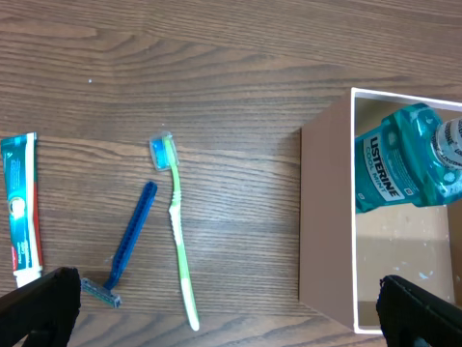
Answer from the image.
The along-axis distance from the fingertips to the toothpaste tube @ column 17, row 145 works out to 19.7 cm.
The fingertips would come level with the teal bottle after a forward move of 12.8 cm.
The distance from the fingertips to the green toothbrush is 23.3 cm.
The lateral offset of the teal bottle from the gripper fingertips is 13.0 cm right.
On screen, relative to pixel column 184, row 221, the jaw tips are lower.
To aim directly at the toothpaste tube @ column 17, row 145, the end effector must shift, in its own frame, down.
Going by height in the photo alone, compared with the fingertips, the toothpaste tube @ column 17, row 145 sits higher.
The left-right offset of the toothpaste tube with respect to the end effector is 19.3 cm left.
